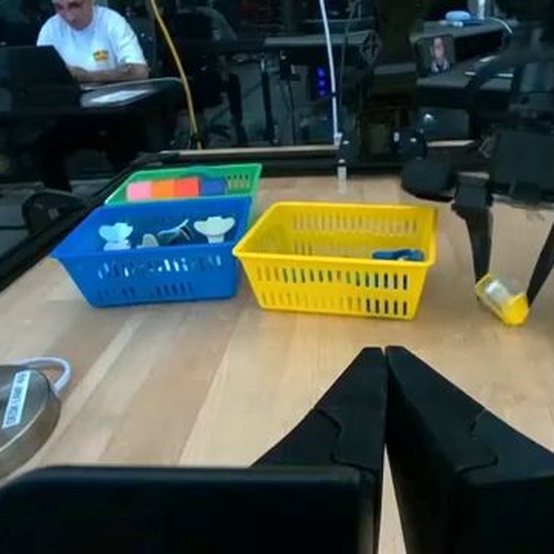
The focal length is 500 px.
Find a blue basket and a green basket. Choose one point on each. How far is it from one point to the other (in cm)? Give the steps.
Blue basket: at (186, 271), depth ~ 40.8 cm
Green basket: at (242, 174), depth ~ 58.6 cm
Difference across the image ~ 11.9 cm
Depth difference = 58.6 - 40.8 = 17.8 cm
Straight-line distance = sqrt(difference across the image**2 + depth difference**2) = sqrt(11.9**2 + 17.8**2) = 21.4 cm
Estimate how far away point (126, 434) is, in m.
0.294
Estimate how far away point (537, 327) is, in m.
0.366
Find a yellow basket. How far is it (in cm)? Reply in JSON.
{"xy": [300, 236], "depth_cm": 48.1}
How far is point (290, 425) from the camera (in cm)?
29.4
